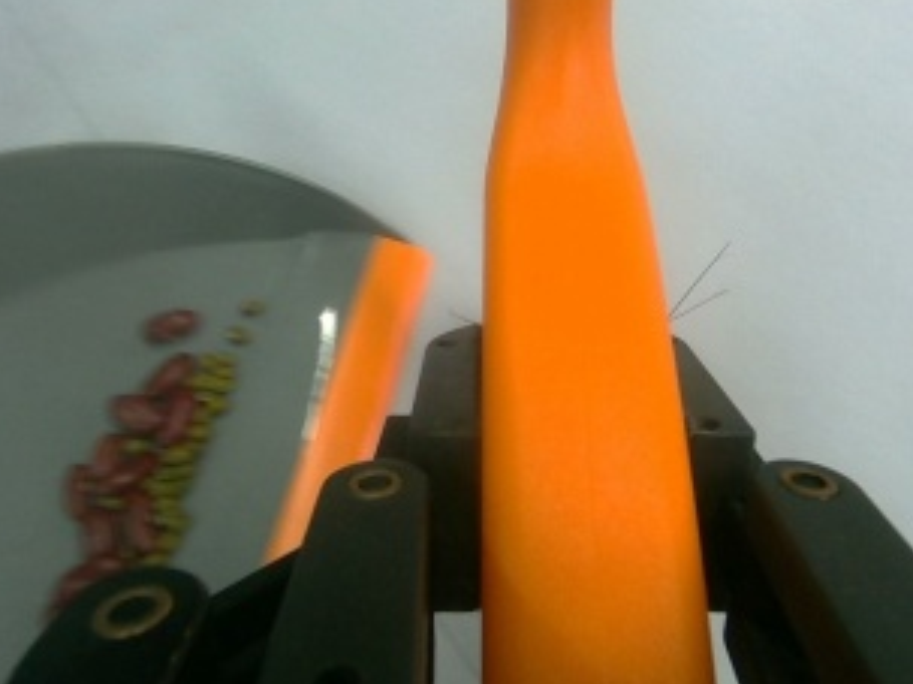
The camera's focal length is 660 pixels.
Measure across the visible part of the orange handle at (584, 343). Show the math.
Physical size ≈ 2.3 cm
Edges: (483, 343), (670, 343)
Apparent size = 670 - 483 = 187 px
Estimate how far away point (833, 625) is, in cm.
5.3
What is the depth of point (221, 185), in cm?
20.3
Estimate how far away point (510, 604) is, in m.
0.07
